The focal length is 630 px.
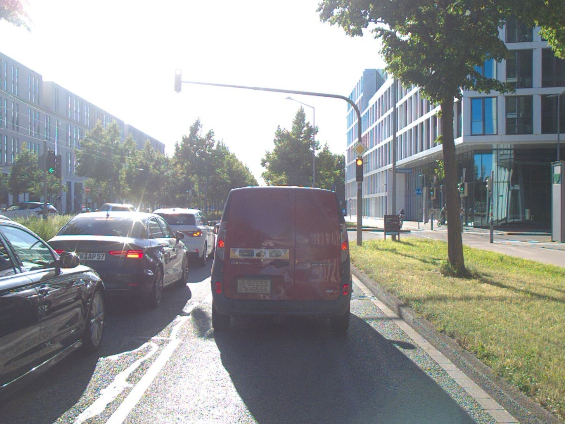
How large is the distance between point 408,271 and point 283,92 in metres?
11.4

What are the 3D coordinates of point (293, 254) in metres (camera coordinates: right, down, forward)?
(0.13, 0.49, 7.49)

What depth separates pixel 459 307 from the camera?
29.1 feet

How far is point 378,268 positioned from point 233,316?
7.07 metres

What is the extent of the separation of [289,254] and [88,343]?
7.91ft

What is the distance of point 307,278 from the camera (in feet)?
24.5

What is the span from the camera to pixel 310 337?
7.50 meters

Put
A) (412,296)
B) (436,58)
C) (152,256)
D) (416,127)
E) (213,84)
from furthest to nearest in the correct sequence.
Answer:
(416,127), (213,84), (436,58), (412,296), (152,256)

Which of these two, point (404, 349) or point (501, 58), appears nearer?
point (404, 349)

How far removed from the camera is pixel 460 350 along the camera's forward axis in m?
6.61

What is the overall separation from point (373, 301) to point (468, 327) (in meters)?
3.44

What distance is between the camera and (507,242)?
3105 centimetres

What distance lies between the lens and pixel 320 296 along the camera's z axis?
24.5 feet

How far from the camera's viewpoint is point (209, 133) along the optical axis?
6862 centimetres

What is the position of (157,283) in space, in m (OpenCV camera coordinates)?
(-1.86, 1.02, 9.36)

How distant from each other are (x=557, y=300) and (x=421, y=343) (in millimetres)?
3629

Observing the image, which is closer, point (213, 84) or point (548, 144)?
point (213, 84)

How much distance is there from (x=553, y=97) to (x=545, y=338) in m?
45.9

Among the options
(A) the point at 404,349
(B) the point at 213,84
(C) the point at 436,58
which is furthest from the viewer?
(B) the point at 213,84

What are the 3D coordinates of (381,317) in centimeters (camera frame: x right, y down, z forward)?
(145, 147, 915)

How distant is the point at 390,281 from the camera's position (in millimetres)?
12044

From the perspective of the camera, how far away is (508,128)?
160 ft

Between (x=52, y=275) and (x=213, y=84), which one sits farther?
(x=213, y=84)
